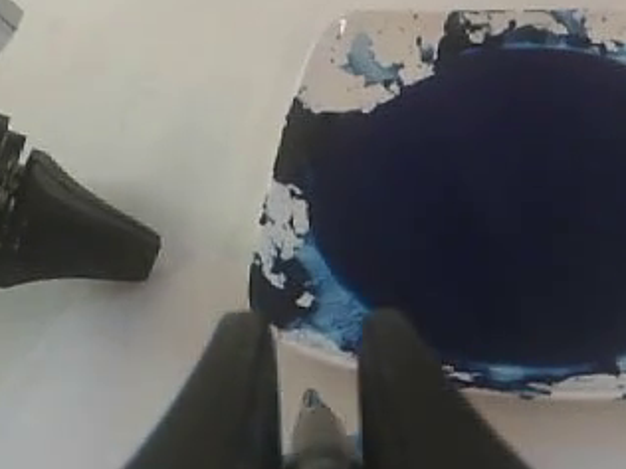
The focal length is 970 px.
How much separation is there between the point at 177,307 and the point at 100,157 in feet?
0.401

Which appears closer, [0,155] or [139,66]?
[0,155]

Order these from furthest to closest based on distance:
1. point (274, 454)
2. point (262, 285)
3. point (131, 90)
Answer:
point (131, 90) > point (262, 285) > point (274, 454)

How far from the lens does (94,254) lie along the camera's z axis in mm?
459

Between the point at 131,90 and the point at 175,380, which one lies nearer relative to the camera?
the point at 175,380

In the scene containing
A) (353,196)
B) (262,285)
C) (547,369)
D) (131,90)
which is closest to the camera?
(547,369)

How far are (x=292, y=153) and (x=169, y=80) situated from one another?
0.114 m

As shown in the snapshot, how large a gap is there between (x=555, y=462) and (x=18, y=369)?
0.789ft

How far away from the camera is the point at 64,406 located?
444 millimetres

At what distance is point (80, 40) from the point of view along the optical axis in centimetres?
62.0

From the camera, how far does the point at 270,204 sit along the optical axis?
0.486 metres

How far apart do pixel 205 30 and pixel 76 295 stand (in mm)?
207

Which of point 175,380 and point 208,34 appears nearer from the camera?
point 175,380

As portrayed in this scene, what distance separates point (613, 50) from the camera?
0.522 meters

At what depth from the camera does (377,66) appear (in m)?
0.545

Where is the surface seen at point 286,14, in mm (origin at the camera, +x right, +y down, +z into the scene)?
(-17, -138, 604)

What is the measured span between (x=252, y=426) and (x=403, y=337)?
0.069ft

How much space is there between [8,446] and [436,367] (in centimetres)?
37.1

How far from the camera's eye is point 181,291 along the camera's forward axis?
474mm

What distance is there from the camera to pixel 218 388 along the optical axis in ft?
0.325

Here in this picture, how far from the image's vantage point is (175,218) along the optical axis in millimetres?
506

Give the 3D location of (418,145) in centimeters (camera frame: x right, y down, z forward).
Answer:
(5.5, -4.6, 50.5)

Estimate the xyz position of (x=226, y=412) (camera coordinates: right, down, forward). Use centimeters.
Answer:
(-0.8, 1.7, 9.5)
